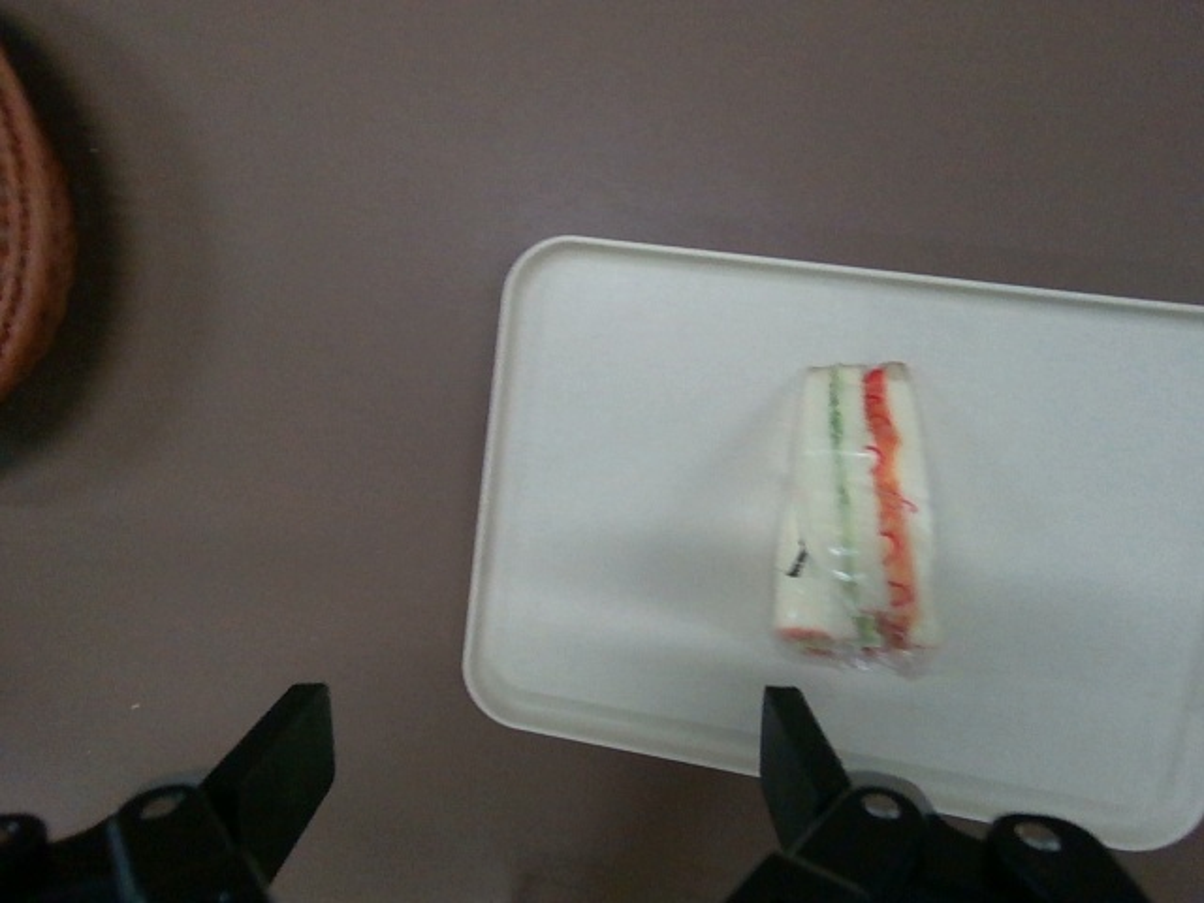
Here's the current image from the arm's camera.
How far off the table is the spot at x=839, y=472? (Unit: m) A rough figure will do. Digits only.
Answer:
0.02
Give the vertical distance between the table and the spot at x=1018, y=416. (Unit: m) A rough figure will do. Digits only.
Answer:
0.00
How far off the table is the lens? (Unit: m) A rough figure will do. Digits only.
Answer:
0.38
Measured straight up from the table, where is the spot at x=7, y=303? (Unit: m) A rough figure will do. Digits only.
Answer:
0.06
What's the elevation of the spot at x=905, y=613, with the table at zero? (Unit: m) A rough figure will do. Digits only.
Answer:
0.04
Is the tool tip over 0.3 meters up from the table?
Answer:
No.
